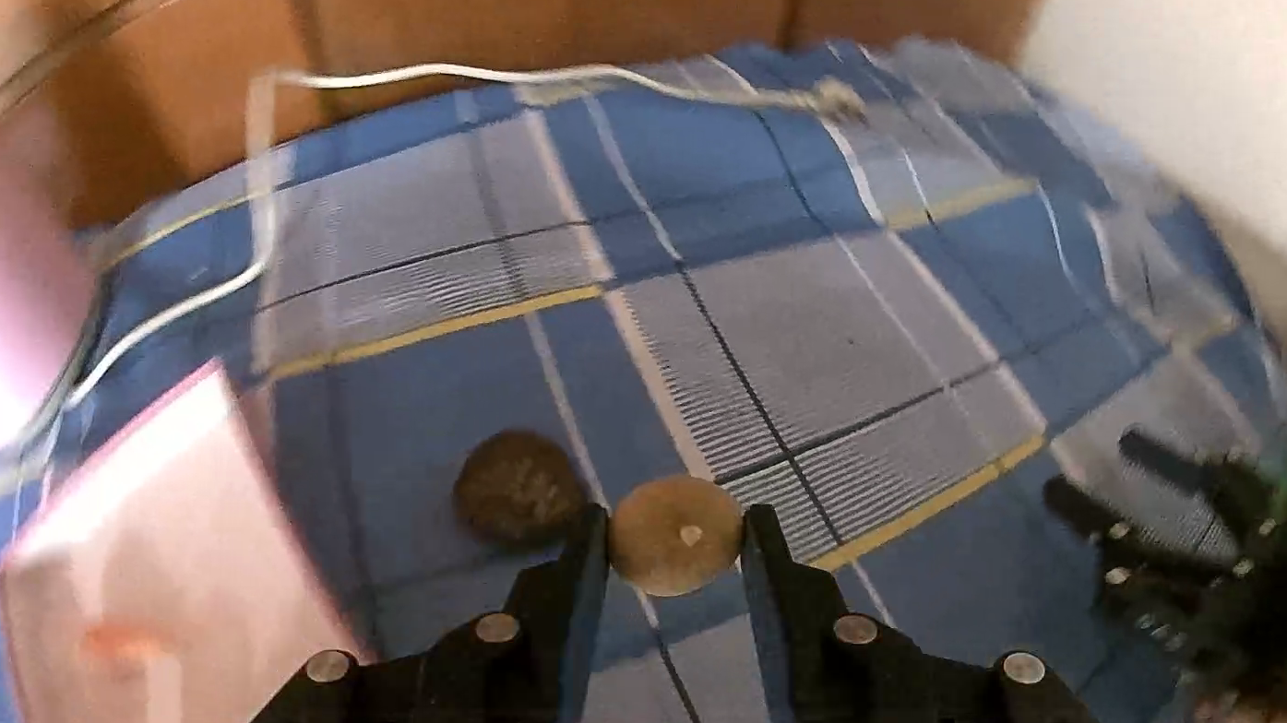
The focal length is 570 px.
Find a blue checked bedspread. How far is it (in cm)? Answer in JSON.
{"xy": [769, 328], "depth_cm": 26.1}
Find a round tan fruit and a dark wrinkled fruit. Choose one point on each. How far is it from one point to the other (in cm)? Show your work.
Round tan fruit: at (674, 536), depth ~ 10.6 cm
Dark wrinkled fruit: at (518, 487), depth ~ 18.1 cm
Gap across the image ~ 5.2 cm
Depth gap = 18.1 - 10.6 = 7.5 cm
Total distance = sqrt(gap across the image**2 + depth gap**2) = sqrt(5.2**2 + 7.5**2) = 9.1 cm
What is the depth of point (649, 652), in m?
0.174
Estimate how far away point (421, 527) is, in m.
0.189
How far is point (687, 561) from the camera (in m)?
0.105
